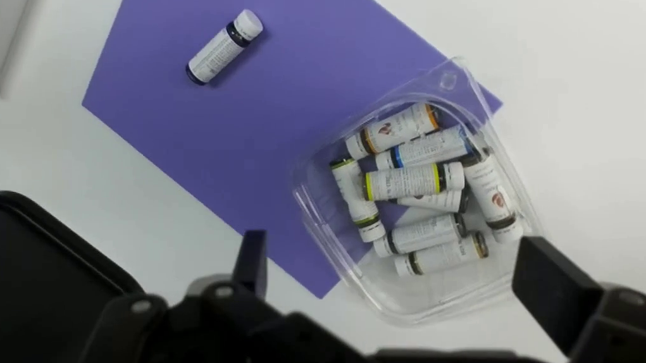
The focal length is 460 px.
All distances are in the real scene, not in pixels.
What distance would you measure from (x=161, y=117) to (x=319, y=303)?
254 millimetres

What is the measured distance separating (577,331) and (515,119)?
0.902 feet

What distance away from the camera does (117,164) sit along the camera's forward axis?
1.658ft

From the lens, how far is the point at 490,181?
0.37 meters

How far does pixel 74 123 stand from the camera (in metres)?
0.50

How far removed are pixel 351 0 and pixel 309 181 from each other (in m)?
0.16

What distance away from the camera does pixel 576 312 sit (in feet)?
0.42

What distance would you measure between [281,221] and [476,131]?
206mm

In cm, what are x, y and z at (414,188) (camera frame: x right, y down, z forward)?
(7.2, 0.5, 37.3)

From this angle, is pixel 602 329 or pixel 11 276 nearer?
pixel 602 329

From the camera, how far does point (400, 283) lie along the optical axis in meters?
0.44

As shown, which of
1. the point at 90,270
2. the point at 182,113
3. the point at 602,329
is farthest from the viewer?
the point at 90,270

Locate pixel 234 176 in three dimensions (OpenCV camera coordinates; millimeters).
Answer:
(-90, -5, 466)

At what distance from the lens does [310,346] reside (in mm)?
88

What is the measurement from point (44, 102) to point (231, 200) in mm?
239

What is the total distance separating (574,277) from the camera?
129 millimetres

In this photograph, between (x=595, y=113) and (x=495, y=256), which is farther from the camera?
(x=495, y=256)

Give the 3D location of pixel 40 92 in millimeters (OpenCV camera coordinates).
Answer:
(-311, -98, 504)

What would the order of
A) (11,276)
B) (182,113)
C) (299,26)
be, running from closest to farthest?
(299,26) → (182,113) → (11,276)

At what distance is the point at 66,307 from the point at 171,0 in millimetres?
350

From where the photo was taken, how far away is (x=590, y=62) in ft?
1.14

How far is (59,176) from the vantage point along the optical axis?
0.54 metres

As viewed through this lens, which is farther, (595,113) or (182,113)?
(182,113)
